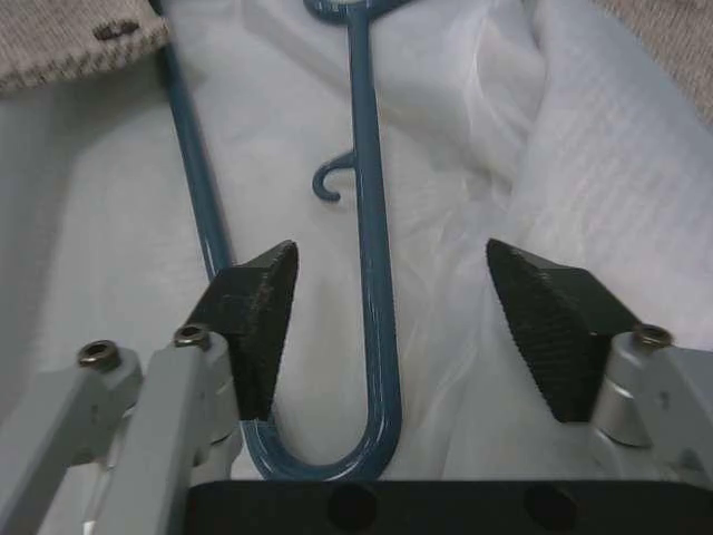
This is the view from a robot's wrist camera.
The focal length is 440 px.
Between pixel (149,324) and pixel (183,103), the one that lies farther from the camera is pixel (183,103).
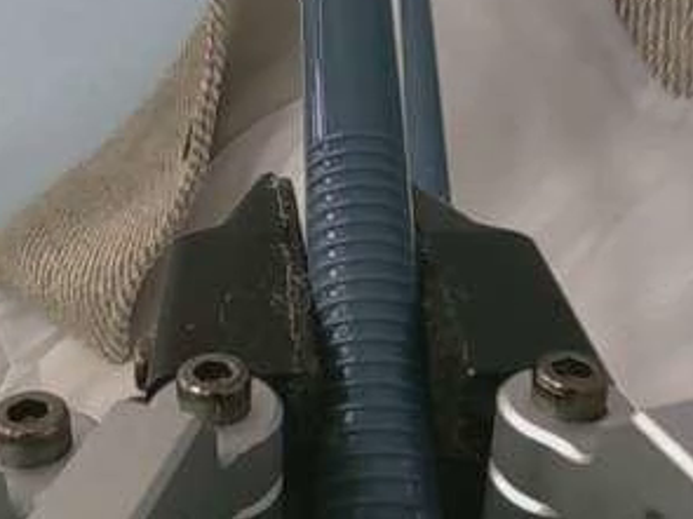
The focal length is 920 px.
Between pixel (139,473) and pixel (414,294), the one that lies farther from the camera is pixel (414,294).
